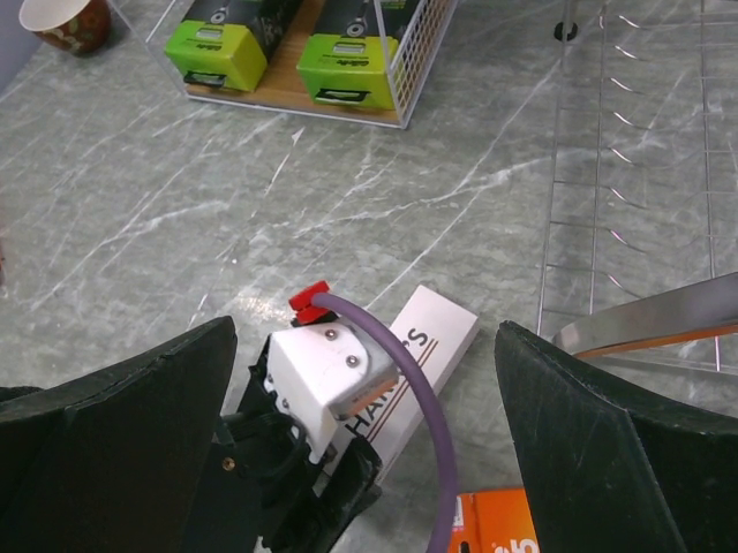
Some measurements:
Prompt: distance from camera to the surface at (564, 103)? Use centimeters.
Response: 46.0 cm

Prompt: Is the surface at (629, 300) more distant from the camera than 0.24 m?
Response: Yes

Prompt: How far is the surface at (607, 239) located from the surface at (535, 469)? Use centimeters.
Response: 34.1 cm

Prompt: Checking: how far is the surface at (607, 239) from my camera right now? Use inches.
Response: 15.7 in

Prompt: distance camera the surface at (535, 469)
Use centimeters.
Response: 10.9 cm

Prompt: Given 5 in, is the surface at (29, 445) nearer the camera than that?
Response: Yes

